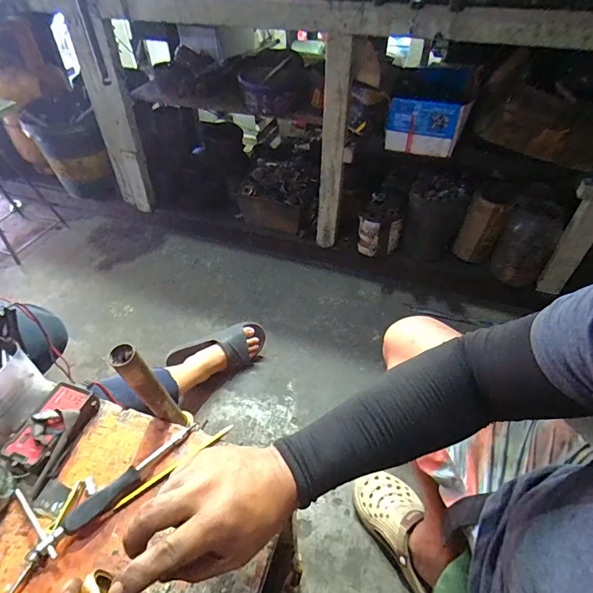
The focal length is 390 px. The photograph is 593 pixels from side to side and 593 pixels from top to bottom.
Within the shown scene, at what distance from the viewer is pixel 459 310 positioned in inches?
52.23

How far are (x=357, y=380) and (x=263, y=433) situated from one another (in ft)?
1.02

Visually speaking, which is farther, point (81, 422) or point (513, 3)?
point (513, 3)

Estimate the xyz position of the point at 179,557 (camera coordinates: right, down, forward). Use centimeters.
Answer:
(-9.0, 20.0, 29.8)

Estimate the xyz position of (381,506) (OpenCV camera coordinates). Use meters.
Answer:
(0.179, 0.442, 0.820)

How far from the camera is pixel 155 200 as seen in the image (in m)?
1.57

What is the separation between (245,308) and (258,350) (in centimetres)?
24.5

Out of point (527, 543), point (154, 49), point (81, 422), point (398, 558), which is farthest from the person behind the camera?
point (154, 49)

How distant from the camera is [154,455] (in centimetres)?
47.4

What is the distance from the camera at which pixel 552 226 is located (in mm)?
1127

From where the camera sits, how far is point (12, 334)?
49.1 centimetres

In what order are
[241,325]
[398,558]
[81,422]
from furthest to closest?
[241,325] → [398,558] → [81,422]

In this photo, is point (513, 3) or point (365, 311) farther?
point (365, 311)

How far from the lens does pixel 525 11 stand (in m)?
0.79

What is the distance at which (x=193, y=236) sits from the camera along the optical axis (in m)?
1.61

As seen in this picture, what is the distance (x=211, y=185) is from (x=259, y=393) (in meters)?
0.98

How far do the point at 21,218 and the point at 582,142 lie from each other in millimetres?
2022

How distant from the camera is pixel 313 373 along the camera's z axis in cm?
114.2

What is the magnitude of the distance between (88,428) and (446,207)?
1117 mm

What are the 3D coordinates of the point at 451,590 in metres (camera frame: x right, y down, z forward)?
(0.207, 0.393, 0.521)

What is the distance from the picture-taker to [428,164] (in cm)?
118.5

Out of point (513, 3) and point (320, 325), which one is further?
point (320, 325)

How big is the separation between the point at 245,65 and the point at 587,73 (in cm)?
95.2
